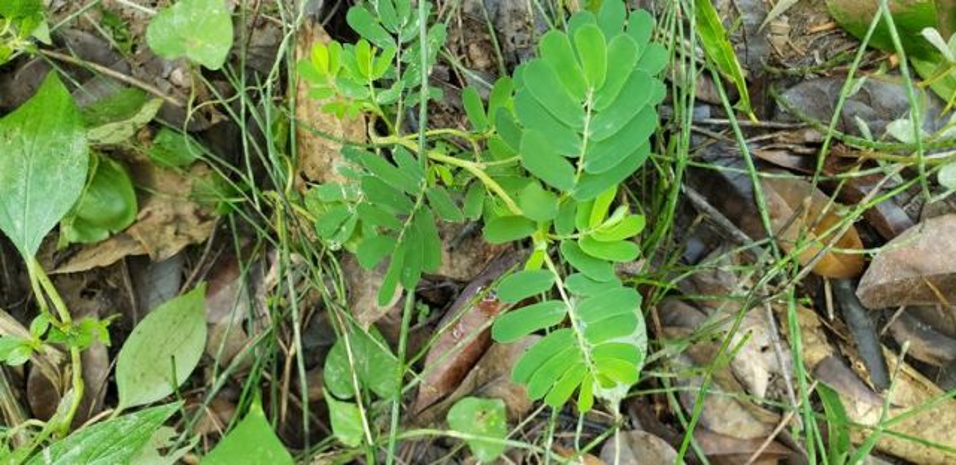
Quick question, how long is the dry stick at (114, 76)? I need it in mm. Roughly is fine. -> It comes to about 37 mm.
The green leaflet at (161, 350): how wide? I need it in mm. Roughly is fine. -> 18 mm, roughly.
What would the green leaflet at (161, 350) measure tip to tip? I need it in mm. Roughly is fine. -> Looks like 36 mm.
Could you tell me whether the dry brown leaf at (318, 122) would fit into a gap 31 mm wide? -> yes
